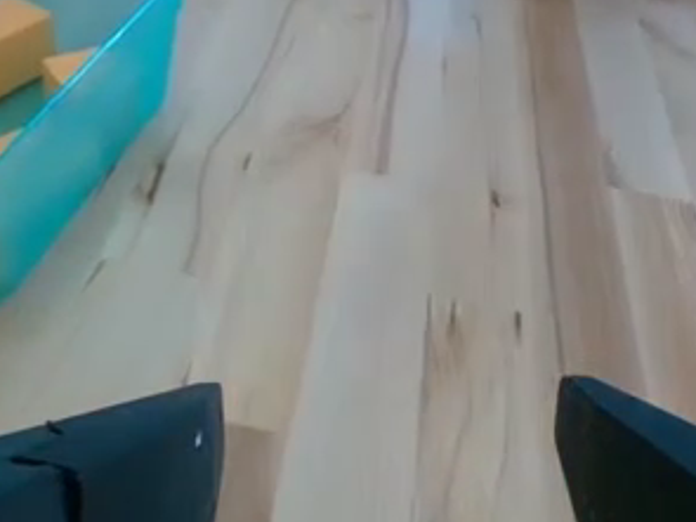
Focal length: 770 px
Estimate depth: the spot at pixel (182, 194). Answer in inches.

Depth: 13.1 inches.

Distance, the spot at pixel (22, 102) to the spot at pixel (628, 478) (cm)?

Looks like 34.3 centimeters.

